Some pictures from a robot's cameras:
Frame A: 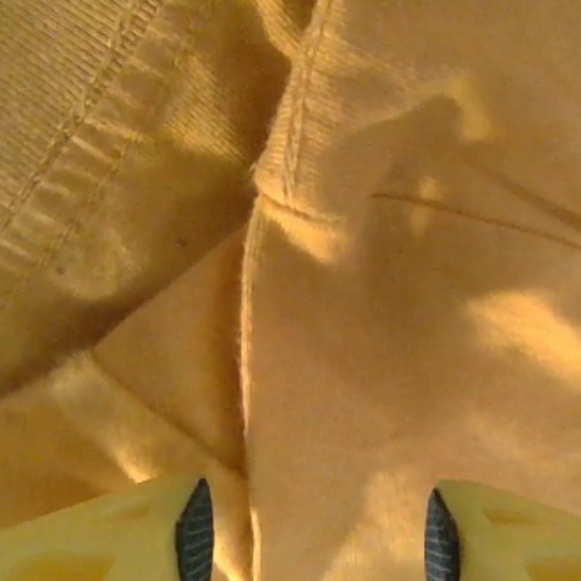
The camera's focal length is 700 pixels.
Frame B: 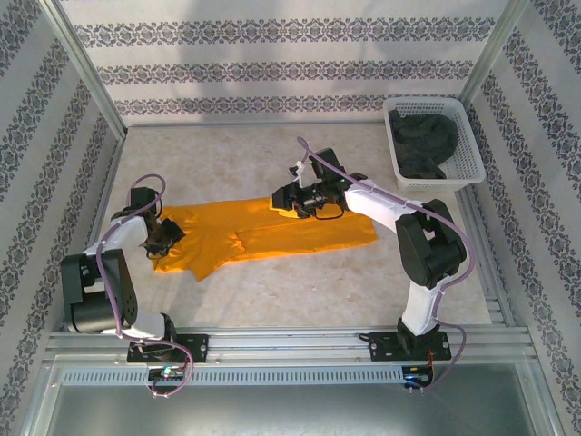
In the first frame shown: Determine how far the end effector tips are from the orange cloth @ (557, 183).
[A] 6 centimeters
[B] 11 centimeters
A
